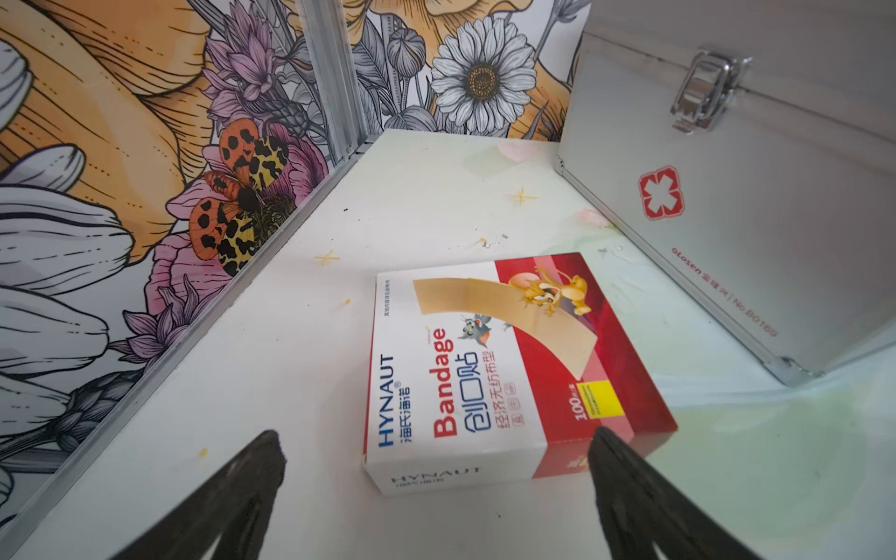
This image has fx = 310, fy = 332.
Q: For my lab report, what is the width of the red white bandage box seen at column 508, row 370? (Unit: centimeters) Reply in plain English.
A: Something like 12.8 centimetres.
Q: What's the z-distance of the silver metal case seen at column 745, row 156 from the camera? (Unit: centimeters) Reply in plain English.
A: It's 17.2 centimetres away.
